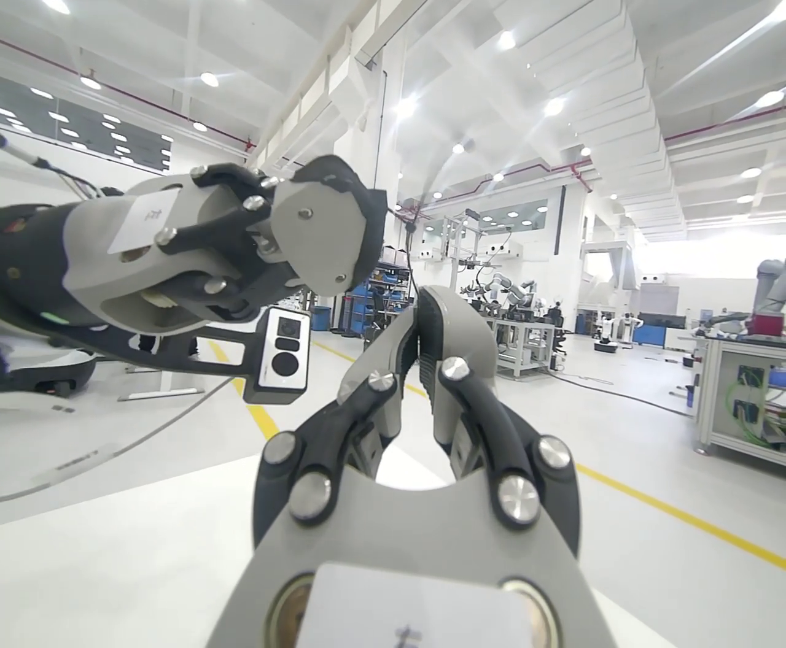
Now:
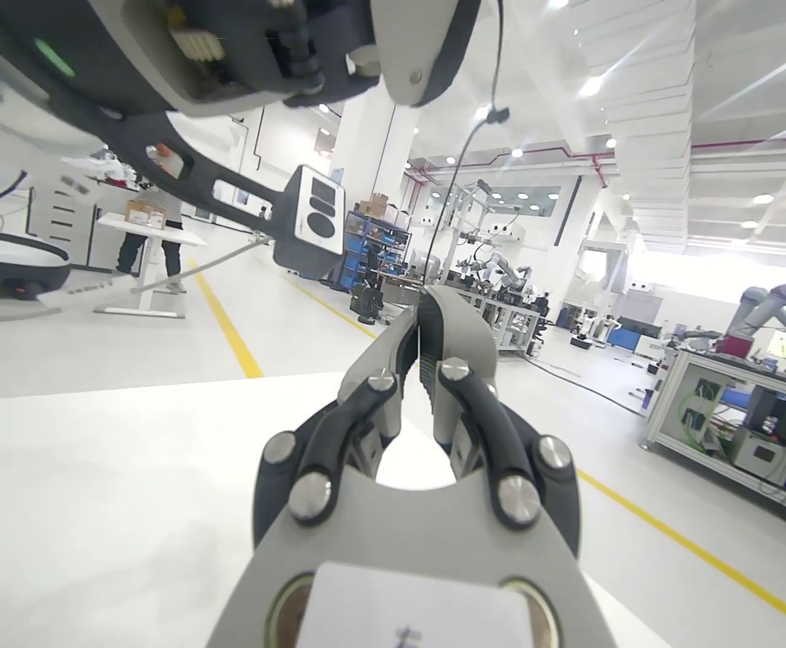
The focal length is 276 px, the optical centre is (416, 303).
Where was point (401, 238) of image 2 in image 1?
[402, 275]
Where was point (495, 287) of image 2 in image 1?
[503, 306]
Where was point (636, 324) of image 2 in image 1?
[658, 318]
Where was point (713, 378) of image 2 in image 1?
[753, 363]
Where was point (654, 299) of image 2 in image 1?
[670, 289]
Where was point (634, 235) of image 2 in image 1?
[632, 231]
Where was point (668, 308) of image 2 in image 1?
[687, 295]
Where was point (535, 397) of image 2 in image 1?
[569, 415]
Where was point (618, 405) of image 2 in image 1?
[660, 408]
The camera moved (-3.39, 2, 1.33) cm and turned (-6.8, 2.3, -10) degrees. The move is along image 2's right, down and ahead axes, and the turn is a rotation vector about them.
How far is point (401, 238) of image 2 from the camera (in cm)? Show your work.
Same point in image 1: (402, 275)
Lens distortion: small
With the camera's turn undone = (402, 275) rotated by (6.8, -2.3, 10) degrees = (399, 238)
Shift in x = 399 - 401 = -2 px, too small to triangulate
Estimated depth ≈ 576.5 cm
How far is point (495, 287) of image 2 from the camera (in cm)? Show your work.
Same point in image 1: (503, 306)
Lens distortion: small
With the camera's turn undone = (503, 306) rotated by (6.8, -2.3, 10) degrees = (492, 287)
Shift in x = 492 - 495 = -3 px, too small to triangulate
Estimated depth ≈ 465.2 cm
